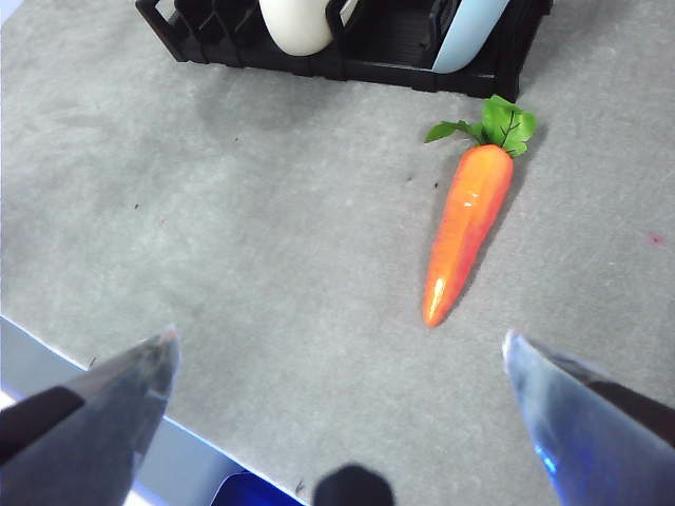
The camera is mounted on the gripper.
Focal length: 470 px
To reach the carrot at (469, 226), the hand has to go right.
Counting only the direction the gripper points, the carrot at (469, 226) is ahead of the jaw tips by 20.9cm.
